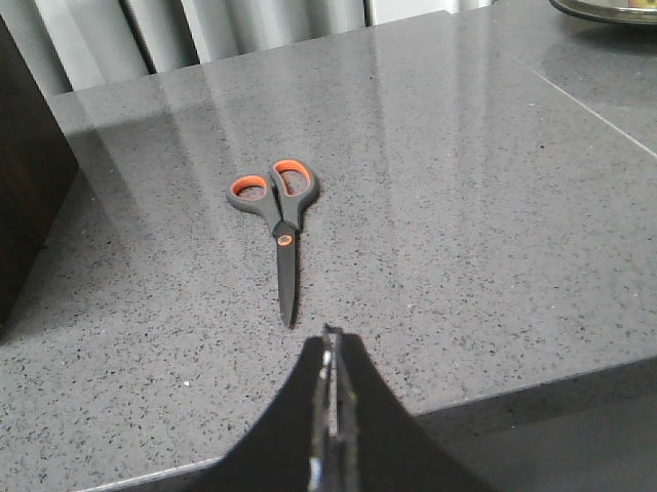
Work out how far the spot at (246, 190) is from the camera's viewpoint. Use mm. Approximately 455 millimetres.
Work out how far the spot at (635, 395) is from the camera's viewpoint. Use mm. Approximately 279 millimetres.
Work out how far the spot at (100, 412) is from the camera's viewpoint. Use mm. Approximately 290 millimetres.
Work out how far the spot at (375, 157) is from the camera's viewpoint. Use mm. Approximately 467 millimetres.
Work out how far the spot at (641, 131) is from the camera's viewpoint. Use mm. Approximately 430 millimetres.
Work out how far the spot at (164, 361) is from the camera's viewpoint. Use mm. Approximately 313 millimetres.
